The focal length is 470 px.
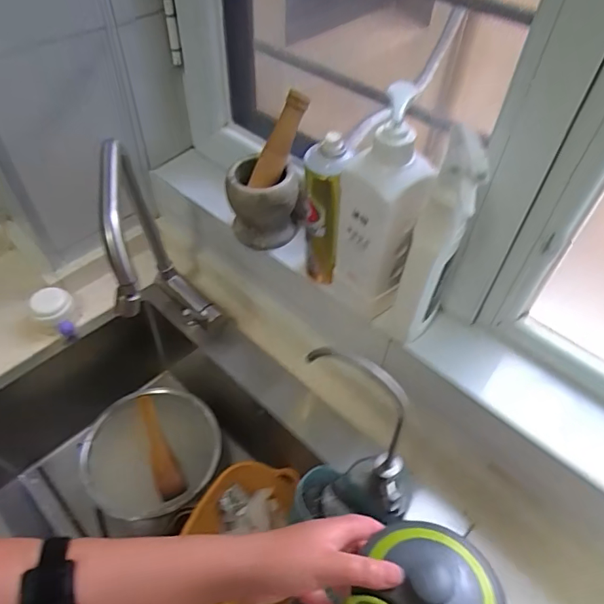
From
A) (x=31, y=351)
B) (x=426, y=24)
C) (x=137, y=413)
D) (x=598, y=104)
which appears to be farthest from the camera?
(x=426, y=24)

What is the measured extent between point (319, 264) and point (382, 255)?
0.397 feet

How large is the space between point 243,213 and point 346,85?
0.242 m

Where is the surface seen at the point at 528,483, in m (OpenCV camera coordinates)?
(0.281, 0.225, 0.584)

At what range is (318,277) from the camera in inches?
26.55

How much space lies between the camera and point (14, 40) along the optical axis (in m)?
0.787

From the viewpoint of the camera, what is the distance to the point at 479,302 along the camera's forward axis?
23.83 inches

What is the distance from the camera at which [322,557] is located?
0.370m

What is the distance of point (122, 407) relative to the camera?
84.5cm

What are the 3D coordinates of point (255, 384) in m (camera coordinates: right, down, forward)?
(-0.083, 0.148, 0.838)

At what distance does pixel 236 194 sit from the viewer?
0.660 meters

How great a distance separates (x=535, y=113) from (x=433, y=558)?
402 mm

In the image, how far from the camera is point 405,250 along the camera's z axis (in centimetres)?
56.7

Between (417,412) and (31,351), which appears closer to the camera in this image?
(417,412)

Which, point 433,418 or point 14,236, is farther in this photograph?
point 14,236

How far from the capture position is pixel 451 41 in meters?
1.510

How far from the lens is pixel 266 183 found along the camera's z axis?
668 millimetres

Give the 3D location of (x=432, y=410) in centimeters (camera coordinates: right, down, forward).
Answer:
(17.1, 14.3, 62.2)

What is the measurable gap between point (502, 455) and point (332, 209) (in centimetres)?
37.6

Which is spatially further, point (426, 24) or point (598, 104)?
point (426, 24)

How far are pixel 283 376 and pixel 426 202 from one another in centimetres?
42.7

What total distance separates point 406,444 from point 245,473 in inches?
11.21

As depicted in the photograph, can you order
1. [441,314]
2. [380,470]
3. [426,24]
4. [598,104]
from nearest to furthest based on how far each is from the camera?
[598,104] < [380,470] < [441,314] < [426,24]
